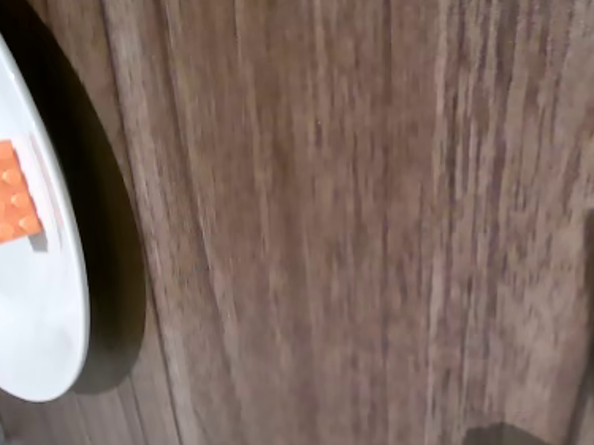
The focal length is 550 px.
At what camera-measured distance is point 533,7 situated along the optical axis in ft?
0.321

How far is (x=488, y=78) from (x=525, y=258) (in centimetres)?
3.5

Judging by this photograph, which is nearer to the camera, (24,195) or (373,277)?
(373,277)

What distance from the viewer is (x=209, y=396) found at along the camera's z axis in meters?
0.195

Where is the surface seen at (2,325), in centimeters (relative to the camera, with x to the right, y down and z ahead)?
(-14.1, 5.0, 26.7)

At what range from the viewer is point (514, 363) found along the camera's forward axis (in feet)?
0.379

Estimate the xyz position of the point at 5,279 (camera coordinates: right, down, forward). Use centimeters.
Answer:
(-13.4, 2.7, 26.0)

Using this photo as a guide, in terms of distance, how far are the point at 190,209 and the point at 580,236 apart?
0.111m

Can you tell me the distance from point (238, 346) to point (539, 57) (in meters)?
0.120

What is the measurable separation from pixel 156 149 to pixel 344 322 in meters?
0.079

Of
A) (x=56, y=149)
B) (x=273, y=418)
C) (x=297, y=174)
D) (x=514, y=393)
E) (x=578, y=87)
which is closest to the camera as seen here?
(x=578, y=87)

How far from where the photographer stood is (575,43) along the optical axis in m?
0.095

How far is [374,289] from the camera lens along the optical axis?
13.5cm

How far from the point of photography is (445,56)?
11.0cm

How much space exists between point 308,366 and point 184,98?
0.083 meters

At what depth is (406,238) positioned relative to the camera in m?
0.125

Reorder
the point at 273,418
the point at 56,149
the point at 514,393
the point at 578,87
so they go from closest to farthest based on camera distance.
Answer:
the point at 578,87
the point at 514,393
the point at 273,418
the point at 56,149

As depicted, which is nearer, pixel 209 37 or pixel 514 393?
pixel 514 393

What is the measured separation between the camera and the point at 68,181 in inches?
8.29

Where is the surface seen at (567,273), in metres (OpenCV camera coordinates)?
(0.052, 0.010, 0.104)

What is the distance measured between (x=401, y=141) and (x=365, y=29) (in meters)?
0.024

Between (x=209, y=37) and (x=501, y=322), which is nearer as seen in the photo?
(x=501, y=322)

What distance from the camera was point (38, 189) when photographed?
0.209 meters
